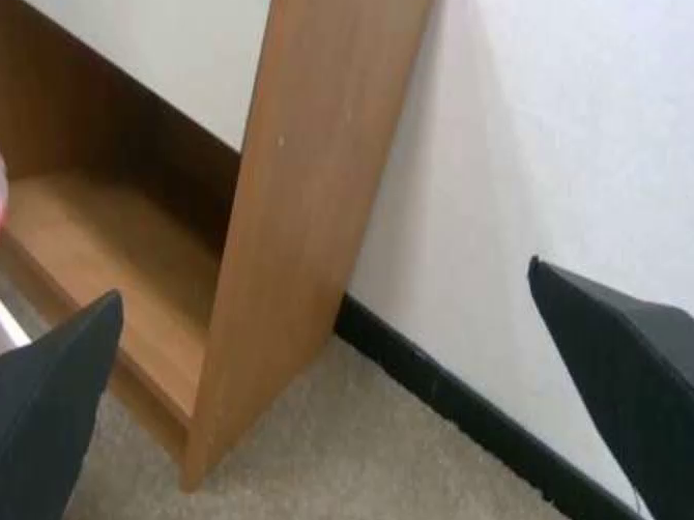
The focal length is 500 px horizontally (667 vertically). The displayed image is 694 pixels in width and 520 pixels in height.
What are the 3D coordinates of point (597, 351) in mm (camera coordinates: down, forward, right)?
(13, 102, 47)

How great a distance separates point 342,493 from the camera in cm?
56.2

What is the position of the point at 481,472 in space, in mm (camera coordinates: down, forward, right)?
(199, 655, 164)

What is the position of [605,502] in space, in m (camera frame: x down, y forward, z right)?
(0.216, 0.638, 0.303)

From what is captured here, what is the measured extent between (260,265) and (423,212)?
28.2cm

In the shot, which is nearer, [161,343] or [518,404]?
[161,343]

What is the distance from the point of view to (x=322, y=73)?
0.413 meters

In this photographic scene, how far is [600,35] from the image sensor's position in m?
0.540

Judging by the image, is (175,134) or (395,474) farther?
(175,134)

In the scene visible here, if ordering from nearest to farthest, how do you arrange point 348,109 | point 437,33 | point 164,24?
point 164,24
point 348,109
point 437,33

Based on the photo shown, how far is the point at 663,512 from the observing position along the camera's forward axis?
0.286 ft

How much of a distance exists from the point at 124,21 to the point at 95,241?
0.880 ft

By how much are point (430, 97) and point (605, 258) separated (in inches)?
9.30

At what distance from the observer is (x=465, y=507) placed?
0.612m

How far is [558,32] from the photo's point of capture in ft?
1.818

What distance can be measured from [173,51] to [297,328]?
0.297 metres

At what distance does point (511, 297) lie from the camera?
2.093 ft

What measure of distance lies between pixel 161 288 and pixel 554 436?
49.8 centimetres

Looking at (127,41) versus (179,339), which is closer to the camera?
(127,41)

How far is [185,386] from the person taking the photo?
490 millimetres

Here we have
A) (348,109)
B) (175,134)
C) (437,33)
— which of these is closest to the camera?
(348,109)

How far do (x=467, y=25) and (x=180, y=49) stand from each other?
13.82 inches

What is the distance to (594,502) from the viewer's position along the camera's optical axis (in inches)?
25.30
